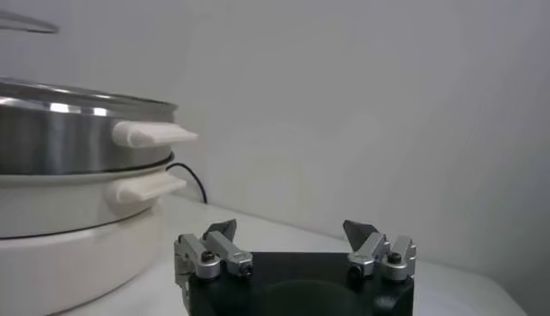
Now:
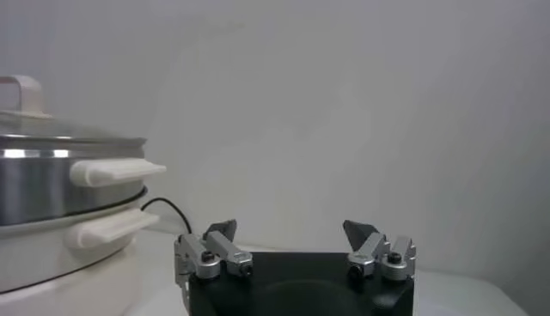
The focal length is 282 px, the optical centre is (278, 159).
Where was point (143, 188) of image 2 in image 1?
[171, 153]
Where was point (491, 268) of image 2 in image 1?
[495, 265]
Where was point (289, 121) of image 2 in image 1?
[313, 100]
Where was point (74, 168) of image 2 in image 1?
[116, 128]
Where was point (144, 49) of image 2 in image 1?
[174, 12]
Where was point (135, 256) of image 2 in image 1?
[159, 216]
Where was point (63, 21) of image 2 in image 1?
out of view
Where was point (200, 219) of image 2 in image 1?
[216, 187]
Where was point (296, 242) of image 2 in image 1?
[307, 219]
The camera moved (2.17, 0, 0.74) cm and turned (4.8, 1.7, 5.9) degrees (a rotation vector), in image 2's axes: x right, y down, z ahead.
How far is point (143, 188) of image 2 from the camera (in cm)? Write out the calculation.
In image 1: (171, 153)
Lens distortion: small
Corrected for the turn = (171, 153) rotated by (-4.8, -1.7, -5.9) degrees = (162, 188)
Disparity in x = 162 - 143 = 19 px
Pixels from centre = 162 - 278 = -116 px
Depth = (focal length * move right - pixels from centre * move ahead) / disparity = (282 * 2.17 - (-116) * 0.74) / 19 = (611.94 - (-85.84)) / 19 = 697.78 / 19 = 36.7 cm
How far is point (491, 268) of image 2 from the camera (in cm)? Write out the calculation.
In image 1: (495, 265)
Lens distortion: small
Corrected for the turn = (495, 265) rotated by (-4.8, -1.7, -5.9) degrees = (500, 267)
Disparity in x = 500 - 491 = 9 px, too small to triangulate
Depth ~ 50.3 cm
